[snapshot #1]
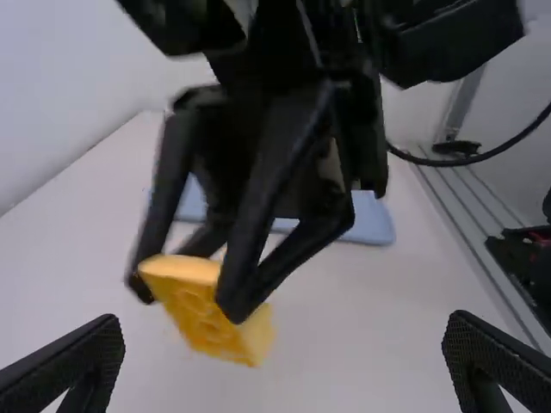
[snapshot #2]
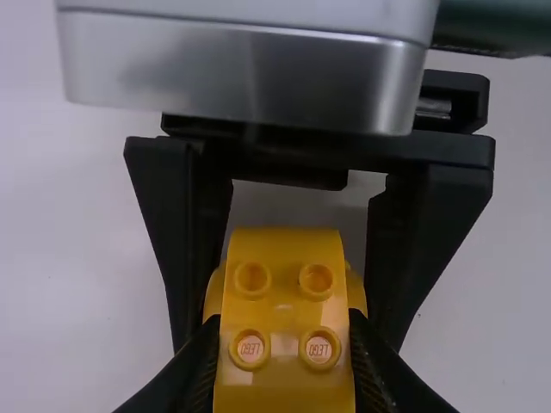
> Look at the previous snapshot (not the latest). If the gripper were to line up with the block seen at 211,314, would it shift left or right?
Left, judging by the image.
